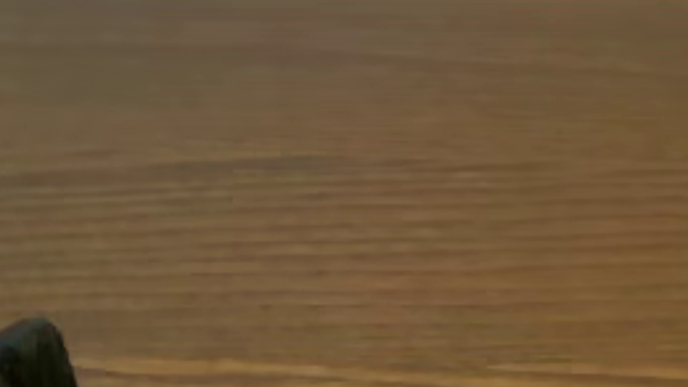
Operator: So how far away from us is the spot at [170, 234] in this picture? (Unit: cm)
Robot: 38 cm
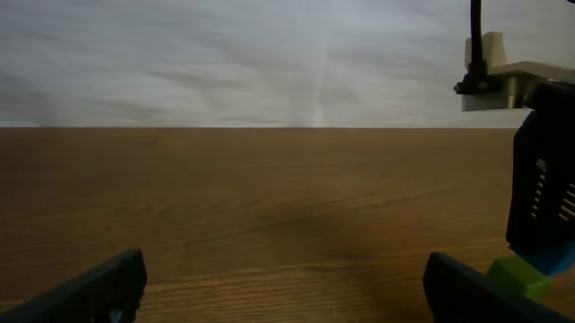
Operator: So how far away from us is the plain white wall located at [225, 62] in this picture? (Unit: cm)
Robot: 57 cm
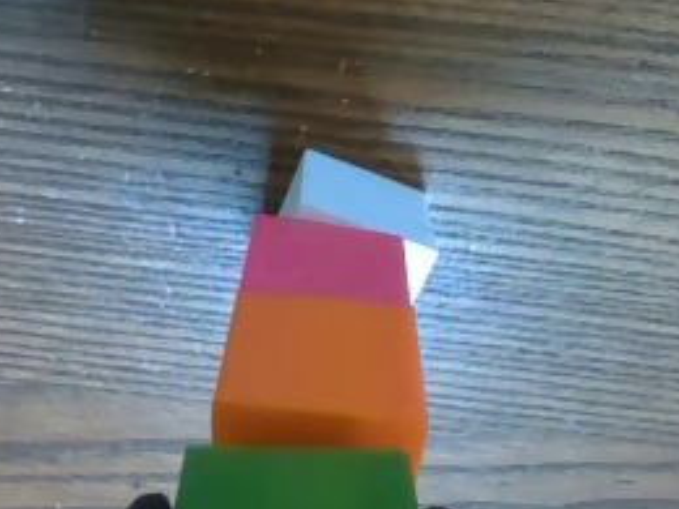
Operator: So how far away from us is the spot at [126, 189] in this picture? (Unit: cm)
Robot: 17 cm
